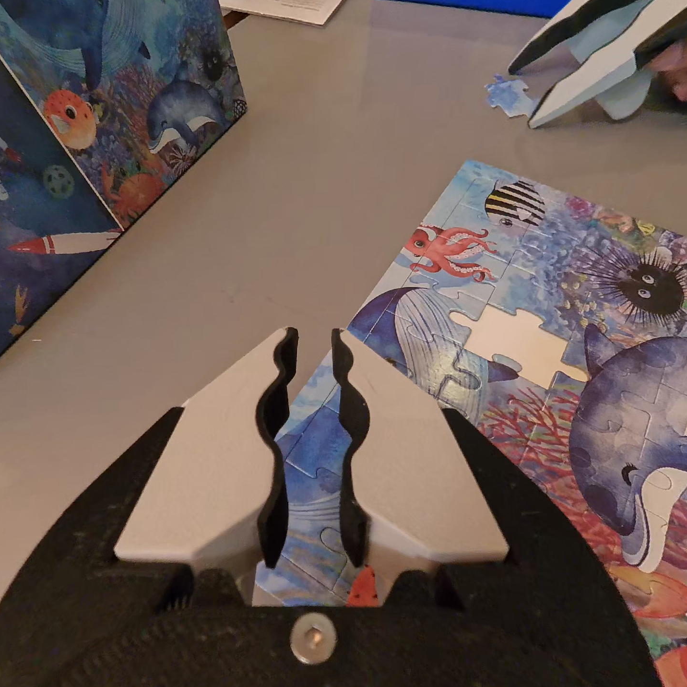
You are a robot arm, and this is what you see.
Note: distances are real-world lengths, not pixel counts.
The distance separating the spot at x=440, y=538 and the spot at x=186, y=63 is roughly thirty-one centimetres.
The distance from the camera to the spot at x=633, y=243 is twenty-six centimetres.
From the viewpoint, the spot at x=186, y=63 is farther than the spot at x=12, y=412 by approximately eight centimetres.
As far as I can tell, the spot at x=179, y=257 is twenty-four centimetres from the camera.
In camera coordinates, the spot at x=346, y=452 has a depth of eighteen centimetres.
Out of the spot at x=440, y=538 and the spot at x=473, y=301, the one further from the camera is the spot at x=473, y=301.
The estimated distance from the spot at x=179, y=257 to the spot at x=473, y=301 is eighteen centimetres.
Going straight from the spot at x=346, y=452 to the spot at x=12, y=412 covers seventeen centimetres.
